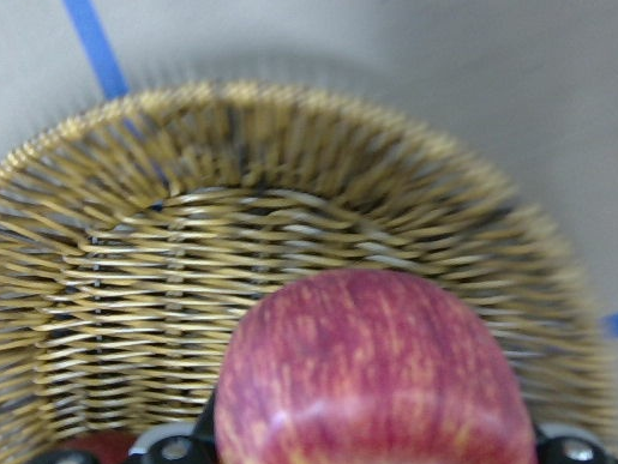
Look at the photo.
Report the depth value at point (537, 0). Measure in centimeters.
I'd estimate 19.0 cm.
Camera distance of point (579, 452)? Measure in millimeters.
It's about 109 mm away.
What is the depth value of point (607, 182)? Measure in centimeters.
I'd estimate 20.6 cm.
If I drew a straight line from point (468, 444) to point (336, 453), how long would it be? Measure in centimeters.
Somewhere around 2.4 cm.
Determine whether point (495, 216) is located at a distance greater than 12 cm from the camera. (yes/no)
yes
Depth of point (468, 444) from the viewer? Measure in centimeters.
10.3 cm or so.
